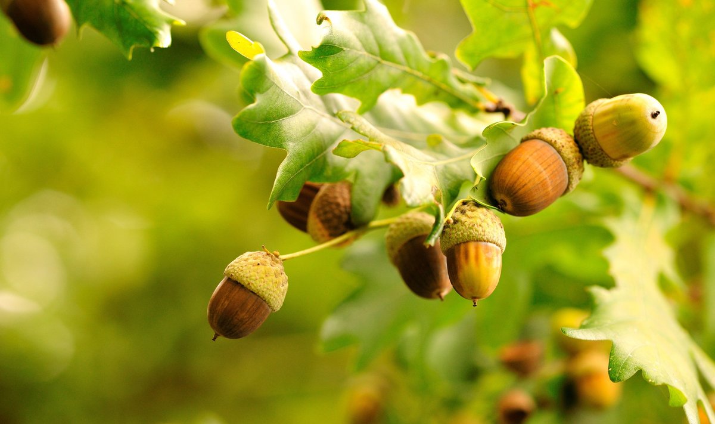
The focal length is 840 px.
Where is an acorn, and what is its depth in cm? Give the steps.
Location: (473, 250)
Endpoints: (471, 201), (475, 305)
Size in the image = √((475 − 471)² + (305 − 201)²) = 104 px
Physical size ≈ 2.9 cm
Distance = focal length × physical size ÷ size in the image = 840 × 2.9 ÷ 104 = 23.4 cm
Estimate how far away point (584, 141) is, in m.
0.253
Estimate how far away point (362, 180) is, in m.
0.274
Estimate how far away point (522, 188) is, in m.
0.237
